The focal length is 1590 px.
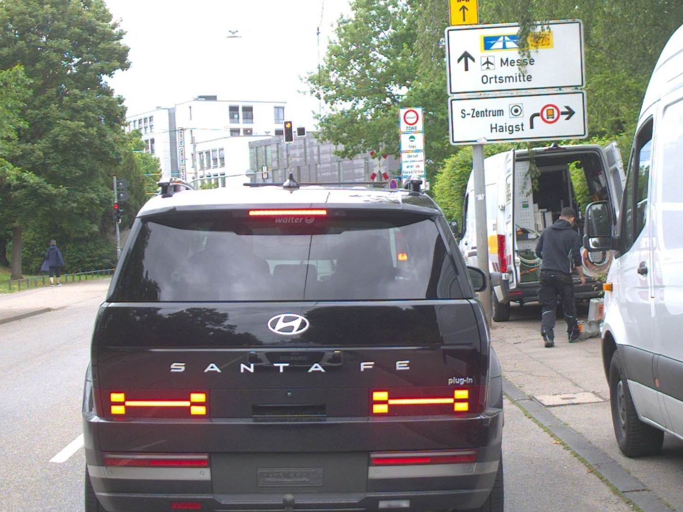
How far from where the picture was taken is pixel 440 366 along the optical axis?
252 inches

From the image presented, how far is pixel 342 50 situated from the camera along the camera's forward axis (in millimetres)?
62844

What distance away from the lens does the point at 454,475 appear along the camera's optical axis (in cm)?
643

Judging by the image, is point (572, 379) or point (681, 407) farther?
point (572, 379)

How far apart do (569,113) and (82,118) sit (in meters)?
38.1

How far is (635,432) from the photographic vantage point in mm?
10209

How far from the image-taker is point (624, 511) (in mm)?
8694

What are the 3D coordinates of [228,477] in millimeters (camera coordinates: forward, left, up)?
(6213, 439, -860)

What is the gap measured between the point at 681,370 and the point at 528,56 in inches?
599

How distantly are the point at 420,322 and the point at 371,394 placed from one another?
0.35m

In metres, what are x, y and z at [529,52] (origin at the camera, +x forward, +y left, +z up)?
(23.21, -2.74, 2.95)

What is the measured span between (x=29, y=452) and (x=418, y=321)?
5331mm

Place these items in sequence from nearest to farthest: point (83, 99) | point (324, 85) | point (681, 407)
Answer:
1. point (681, 407)
2. point (83, 99)
3. point (324, 85)

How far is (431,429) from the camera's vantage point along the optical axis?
6482 mm

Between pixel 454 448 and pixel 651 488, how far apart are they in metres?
3.03

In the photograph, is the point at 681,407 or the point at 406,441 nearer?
the point at 406,441

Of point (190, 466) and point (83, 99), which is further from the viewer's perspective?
point (83, 99)

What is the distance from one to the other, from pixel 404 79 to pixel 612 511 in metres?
55.6

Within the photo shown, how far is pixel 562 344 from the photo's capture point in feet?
61.8

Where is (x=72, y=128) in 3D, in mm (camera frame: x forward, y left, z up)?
(58313, 9858, 4640)

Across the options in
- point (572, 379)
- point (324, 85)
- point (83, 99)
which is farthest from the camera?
point (324, 85)

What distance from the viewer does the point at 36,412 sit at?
44.9 ft

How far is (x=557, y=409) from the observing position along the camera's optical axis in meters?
13.3
